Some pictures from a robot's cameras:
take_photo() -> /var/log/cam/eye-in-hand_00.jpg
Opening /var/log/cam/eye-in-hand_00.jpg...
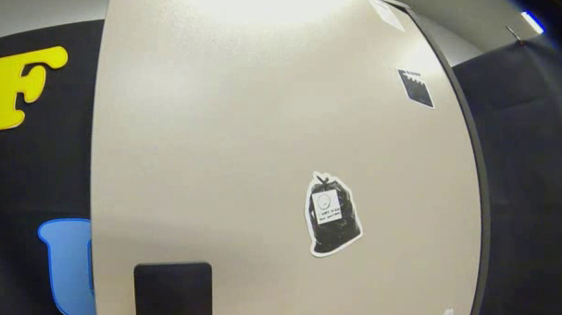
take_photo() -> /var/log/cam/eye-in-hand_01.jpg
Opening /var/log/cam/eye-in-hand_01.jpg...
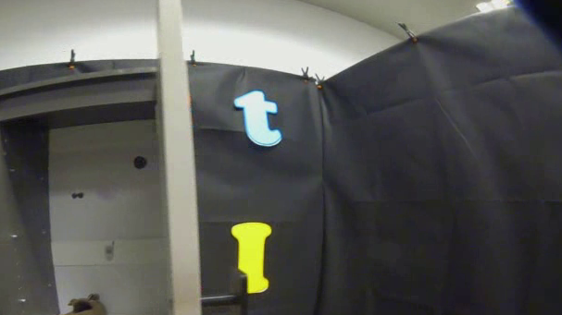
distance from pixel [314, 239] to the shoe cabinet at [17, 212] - 38.6 in
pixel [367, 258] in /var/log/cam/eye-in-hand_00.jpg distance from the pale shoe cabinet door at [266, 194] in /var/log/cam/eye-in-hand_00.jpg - 3.7 in
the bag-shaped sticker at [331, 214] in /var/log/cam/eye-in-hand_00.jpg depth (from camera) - 8.1 in
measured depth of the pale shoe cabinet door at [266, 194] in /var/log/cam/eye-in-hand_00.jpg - 7.5 in
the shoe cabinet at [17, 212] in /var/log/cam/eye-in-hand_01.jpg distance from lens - 17.4 in
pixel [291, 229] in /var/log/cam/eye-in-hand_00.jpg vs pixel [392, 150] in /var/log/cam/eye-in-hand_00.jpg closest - Pixel [291, 229] in /var/log/cam/eye-in-hand_00.jpg
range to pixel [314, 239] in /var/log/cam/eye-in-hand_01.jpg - 43.9 in
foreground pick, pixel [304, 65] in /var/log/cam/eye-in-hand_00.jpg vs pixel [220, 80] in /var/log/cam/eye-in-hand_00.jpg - Pixel [220, 80] in /var/log/cam/eye-in-hand_00.jpg
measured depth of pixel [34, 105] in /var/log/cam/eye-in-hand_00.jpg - 22.7 in
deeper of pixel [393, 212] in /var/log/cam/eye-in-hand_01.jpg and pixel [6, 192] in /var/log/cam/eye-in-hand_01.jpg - Pixel [393, 212] in /var/log/cam/eye-in-hand_01.jpg
